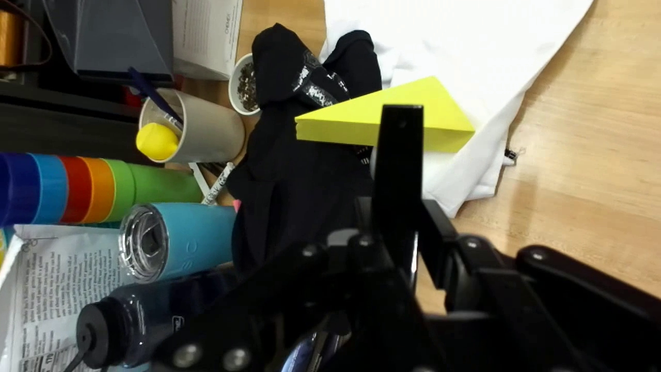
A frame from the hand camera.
Tell me which of the point at x=293, y=152 and the yellow wedge at x=366, y=114 sits nearer to the lens. Answer in a sentence. Answer: That's the yellow wedge at x=366, y=114.
Which object, the point at x=159, y=64 or the point at x=533, y=196, has more distance to the camera? Tell me briefly. Answer: The point at x=159, y=64, by depth.
How far does the point at x=215, y=352 lie from the point of view of this shot? Answer in a sentence. Answer: The point at x=215, y=352 sits about 0.079 meters away.
Which has the larger distance to the camera, the point at x=182, y=312 or the point at x=488, y=312? Tell me briefly. Answer: The point at x=182, y=312, by depth.
Range to the point at x=265, y=237? Tell me briefly. Answer: Estimated at 0.403 meters.
